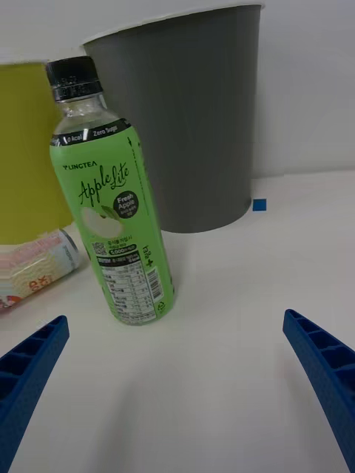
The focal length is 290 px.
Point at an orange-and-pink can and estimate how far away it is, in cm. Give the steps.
Location: (33, 268)
Edges: (19, 246), (43, 287)
Apparent size = √((43 − 19)² + (287 − 246)²) = 48 px
Actual size ≈ 5.2 cm
Depth = focal length × actual size / apparent size = 290 × 5.2 / 48 = 31.4 cm
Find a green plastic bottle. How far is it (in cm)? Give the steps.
Location: (111, 204)
Edges: (73, 57), (136, 324)
Apparent size = √((136 − 73)² + (324 − 57)²) = 274 px
Actual size ≈ 20.2 cm
Depth = focal length × actual size / apparent size = 290 × 20.2 / 274 = 21.4 cm
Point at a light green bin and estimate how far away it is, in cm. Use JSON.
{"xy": [26, 151], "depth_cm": 38.9}
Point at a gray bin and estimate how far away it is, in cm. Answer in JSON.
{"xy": [189, 118], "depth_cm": 29.4}
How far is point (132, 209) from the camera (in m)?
0.20
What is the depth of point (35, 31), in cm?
44.8
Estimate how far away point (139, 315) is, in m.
0.25
